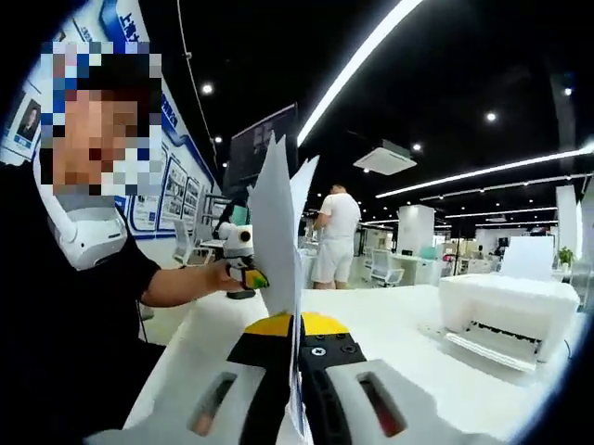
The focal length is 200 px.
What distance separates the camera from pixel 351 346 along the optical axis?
2.92 inches

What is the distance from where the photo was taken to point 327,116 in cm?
272.5

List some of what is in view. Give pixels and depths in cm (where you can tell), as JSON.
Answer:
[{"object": "white printer", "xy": [506, 311]}, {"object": "person", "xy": [332, 236], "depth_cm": 182.1}]

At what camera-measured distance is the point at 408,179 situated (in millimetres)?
4255

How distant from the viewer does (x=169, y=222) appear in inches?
105.36

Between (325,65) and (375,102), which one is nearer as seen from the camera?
(325,65)

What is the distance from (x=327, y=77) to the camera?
1935mm

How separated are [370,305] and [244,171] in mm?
966

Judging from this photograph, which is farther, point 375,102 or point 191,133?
point 191,133

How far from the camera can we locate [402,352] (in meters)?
0.293

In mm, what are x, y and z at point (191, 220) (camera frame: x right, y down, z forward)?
(-2331, -113, 3912)

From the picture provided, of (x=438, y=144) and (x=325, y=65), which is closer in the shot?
(x=325, y=65)

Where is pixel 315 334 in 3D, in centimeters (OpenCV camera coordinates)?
(0.9, 5.4, 8.6)

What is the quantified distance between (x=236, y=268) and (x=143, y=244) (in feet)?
7.550

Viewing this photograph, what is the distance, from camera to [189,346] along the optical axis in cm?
26.0

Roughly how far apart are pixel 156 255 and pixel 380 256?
3.734 metres

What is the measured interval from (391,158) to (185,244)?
3580 millimetres

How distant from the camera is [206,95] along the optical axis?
7.702 feet
